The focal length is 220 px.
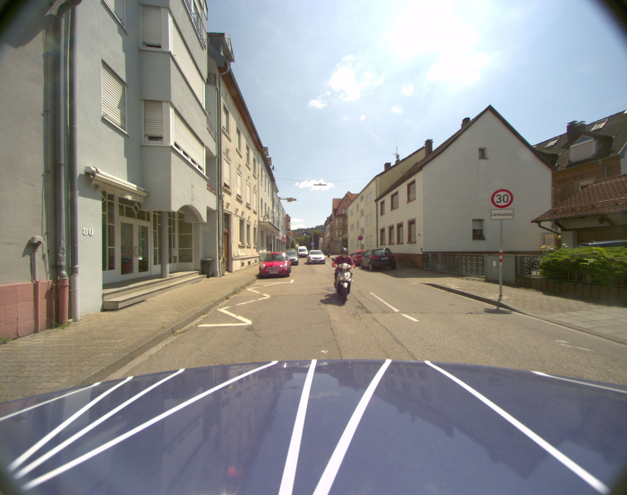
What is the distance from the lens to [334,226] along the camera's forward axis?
6380 cm

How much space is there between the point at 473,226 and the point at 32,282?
20.0 meters

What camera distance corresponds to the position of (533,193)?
15.7 m

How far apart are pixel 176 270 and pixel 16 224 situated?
23.9 ft

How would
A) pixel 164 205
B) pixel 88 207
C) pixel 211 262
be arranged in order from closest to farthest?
1. pixel 88 207
2. pixel 164 205
3. pixel 211 262

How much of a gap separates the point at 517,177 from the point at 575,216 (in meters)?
5.54

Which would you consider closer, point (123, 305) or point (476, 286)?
point (123, 305)

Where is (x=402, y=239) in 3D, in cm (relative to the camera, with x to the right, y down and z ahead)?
(737, -87, 1851)

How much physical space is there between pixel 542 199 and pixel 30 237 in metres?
24.5

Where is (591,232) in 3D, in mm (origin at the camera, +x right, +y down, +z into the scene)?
(14862, -937, 11835)

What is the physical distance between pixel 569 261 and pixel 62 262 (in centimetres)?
1242

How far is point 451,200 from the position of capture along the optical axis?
49.4ft

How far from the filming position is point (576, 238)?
12.4 meters

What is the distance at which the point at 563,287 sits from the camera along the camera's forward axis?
666cm

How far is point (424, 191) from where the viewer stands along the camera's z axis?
14.9m

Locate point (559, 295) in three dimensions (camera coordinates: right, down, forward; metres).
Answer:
(7.50, 1.40, 6.73)

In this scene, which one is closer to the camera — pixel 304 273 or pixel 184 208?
pixel 184 208

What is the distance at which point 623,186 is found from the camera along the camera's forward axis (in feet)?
37.0

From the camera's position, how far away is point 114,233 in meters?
6.86

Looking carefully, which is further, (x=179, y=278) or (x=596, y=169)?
(x=596, y=169)

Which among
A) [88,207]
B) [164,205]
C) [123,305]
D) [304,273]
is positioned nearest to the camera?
[88,207]

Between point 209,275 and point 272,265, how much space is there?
10.4ft

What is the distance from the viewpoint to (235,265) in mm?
14177
